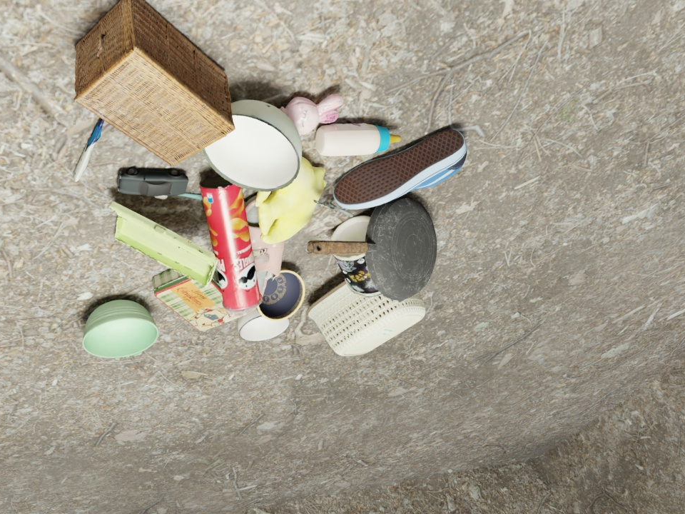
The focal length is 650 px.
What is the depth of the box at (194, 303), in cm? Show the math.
Edge pixels: (160, 272), (226, 322)
Actual span across the view: about 16.9 cm
Span in the image = sqrt((226 - 160)^2 + (322 - 272)^2) = 83 px
Depth = focal length * actual span / span in the image = 650 * 16.9 / 83 = 132.3 cm
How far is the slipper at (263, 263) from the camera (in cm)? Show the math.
Edge pixels: (258, 194), (233, 317)
Actual span across the view: about 23.3 cm
Span in the image = sqrt((258 - 233)^2 + (317 - 194)^2) = 126 px
Depth = focal length * actual span / span in the image = 650 * 23.3 / 126 = 120.2 cm
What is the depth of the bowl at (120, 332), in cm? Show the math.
Edge pixels: (83, 329), (157, 329)
Actual span across the view: about 14.9 cm
Span in the image = 157 - 83 = 74 px
Depth = focal length * actual span / span in the image = 650 * 14.9 / 74 = 130.9 cm
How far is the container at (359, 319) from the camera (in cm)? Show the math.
Edge pixels: (334, 352), (422, 299)
Actual span across the view: about 22.5 cm
Span in the image = sqrt((422 - 334)^2 + (352 - 299)^2) = 103 px
Depth = focal length * actual span / span in the image = 650 * 22.5 / 103 = 142.0 cm
